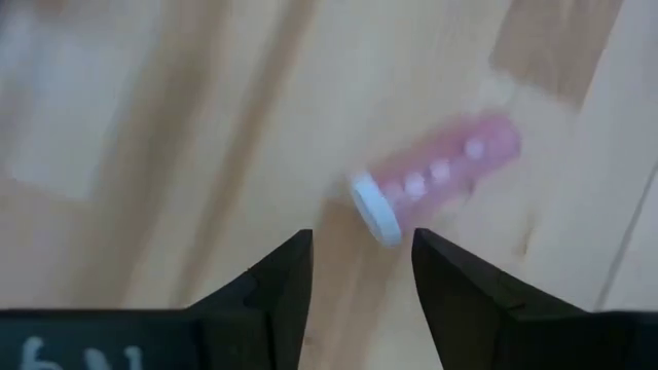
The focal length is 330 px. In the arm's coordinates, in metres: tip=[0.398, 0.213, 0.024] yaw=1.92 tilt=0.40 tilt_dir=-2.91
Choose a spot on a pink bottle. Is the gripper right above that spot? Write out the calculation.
Pink bottle: at (428, 174)
Where the gripper would land: (356, 234)
Gap right in the picture ≈ 0.029 m
Gap up in the picture ≈ 0.025 m
Picture right, in the arm's axes = (cos(yaw), sin(yaw)) = (cos(1.92), sin(1.92)) = (-0.342, 0.940)
Picture up, in the arm's axes = (-sin(yaw), cos(yaw)) = (-0.940, -0.342)
Move = gap right × picture right + gap up × picture up = 0.029 × (-0.342, 0.940) + 0.025 × (-0.940, -0.342) = (-0.033, 0.019) m
New position = tip + move = (0.398, 0.213) + (-0.033, 0.019) = (0.365, 0.232) m
Length of the move = √((-0.033)² + 0.019²) = 0.038 m
Lined up (within 0.02 m)? 0.038 ≥ 0.02, so no
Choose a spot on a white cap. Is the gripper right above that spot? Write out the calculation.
White cap: at (375, 210)
Where the gripper would land: (356, 234)
Gap right in the picture ≈ 0.005 m
Gap up in the picture ≈ 0.011 m
Picture right, in the arm's axes = (cos(yaw), sin(yaw)) = (cos(1.92), sin(1.92)) = (-0.342, 0.940)
Picture up, in the arm's axes = (-sin(yaw), cos(yaw)) = (-0.940, -0.342)
Move = gap right × picture right + gap up × picture up = 0.005 × (-0.342, 0.940) + 0.011 × (-0.940, -0.342) = (-0.012, 0.001) m
New position = tip + move = (0.398, 0.213) + (-0.012, 0.001) = (0.386, 0.214) m
Length of the move = √((-0.012)² + 0.001²) = 0.012 m
Lined up (within 0.02 m)? 0.012 < 0.02, so yes
